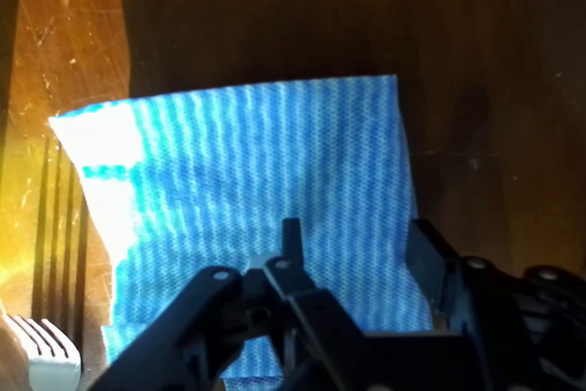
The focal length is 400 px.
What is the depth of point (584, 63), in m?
0.160
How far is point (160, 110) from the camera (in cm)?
15.7
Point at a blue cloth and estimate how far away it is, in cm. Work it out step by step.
Position in the image: (259, 163)
Endpoints: (100, 234), (412, 198)
Span in the image = √((412 - 100)² + (234 - 198)²) = 314 px
Actual span ≈ 13.7 cm
Depth = focal length × actual span / span in the image = 400 × 13.7 / 314 = 17.5 cm
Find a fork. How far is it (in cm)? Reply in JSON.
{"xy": [55, 358], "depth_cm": 20.8}
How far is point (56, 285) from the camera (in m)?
0.196
